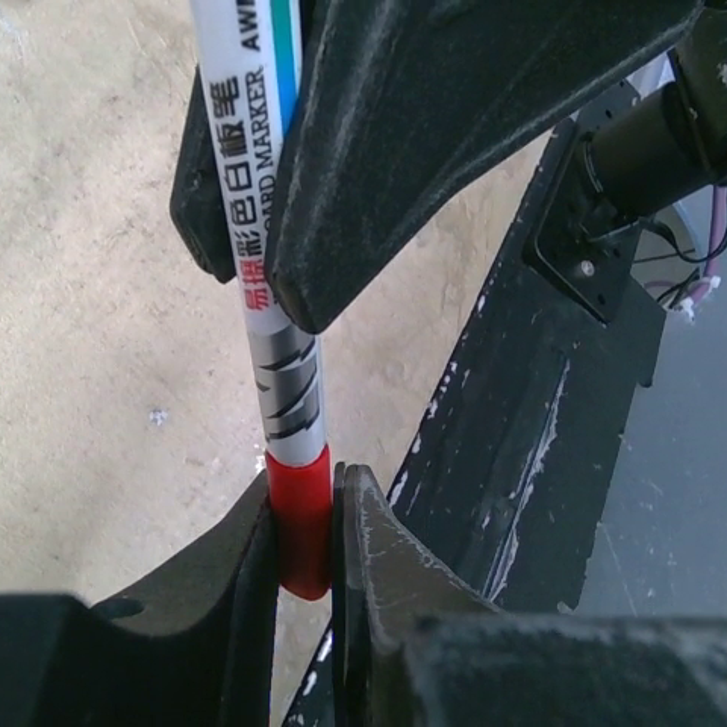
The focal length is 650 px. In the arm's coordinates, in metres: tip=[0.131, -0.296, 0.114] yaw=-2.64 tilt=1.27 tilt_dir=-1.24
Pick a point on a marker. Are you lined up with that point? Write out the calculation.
Marker: pixel (261, 109)
Going straight down, the gripper lands at: (192, 529)
Gap right in the image ≈ -0.048 m (as if seen from straight overhead; perspective puts the point's pixel right of the landing spot)
Gap up in the image ≈ 0.016 m
Image right, in the arm's axes = (cos(yaw), sin(yaw)) = (cos(-2.64), sin(-2.64)) = (-0.877, -0.481)
Image up, in the arm's axes = (-sin(yaw), cos(yaw)) = (0.481, -0.877)
Move = gap right · image right + gap up · image up = -0.048 · (-0.877, -0.481) + 0.016 · (0.481, -0.877) = (0.050, 0.009) m
Target = tip + move = (0.131, -0.296) + (0.050, 0.009) = (0.181, -0.287) m
Distance to move = √(0.050² + 0.009²) = 0.051 m
Lined up (within 0.02 m)? 0.051 ≥ 0.02, so no
